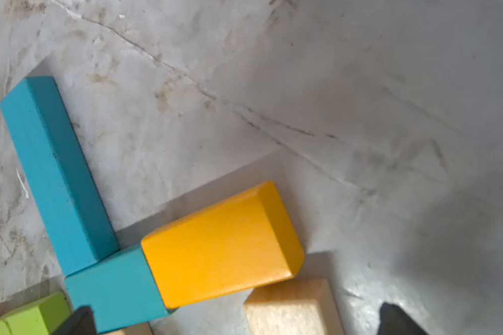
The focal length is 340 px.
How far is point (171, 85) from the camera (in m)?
0.140
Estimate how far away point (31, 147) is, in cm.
16.6
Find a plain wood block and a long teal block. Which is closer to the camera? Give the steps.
Plain wood block: pixel (291, 310), depth ≈ 11.4 cm
Long teal block: pixel (80, 232), depth ≈ 15.7 cm
Comparison: 11.4 < 15.7
Closer to the camera: plain wood block
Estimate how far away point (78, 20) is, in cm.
15.9
